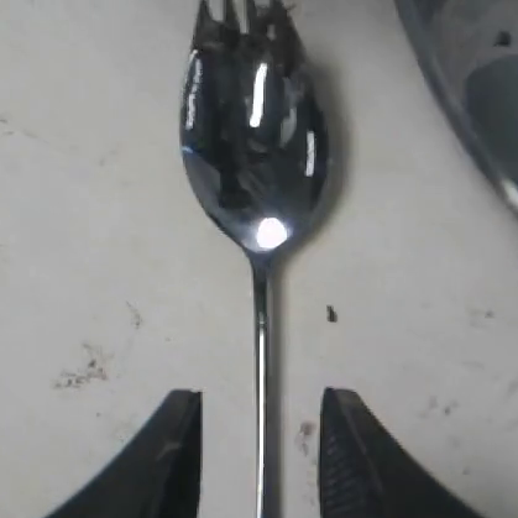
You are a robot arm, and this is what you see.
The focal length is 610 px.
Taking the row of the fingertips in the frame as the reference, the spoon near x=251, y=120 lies above it.
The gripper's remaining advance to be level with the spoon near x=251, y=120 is 5.0 cm.
